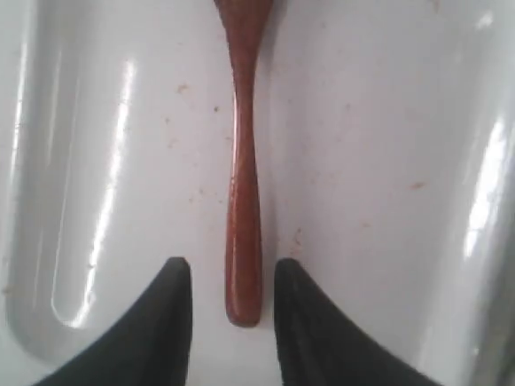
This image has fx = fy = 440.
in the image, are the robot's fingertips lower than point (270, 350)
no
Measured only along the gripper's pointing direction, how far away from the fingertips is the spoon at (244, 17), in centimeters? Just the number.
6.6
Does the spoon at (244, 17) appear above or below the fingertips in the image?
above
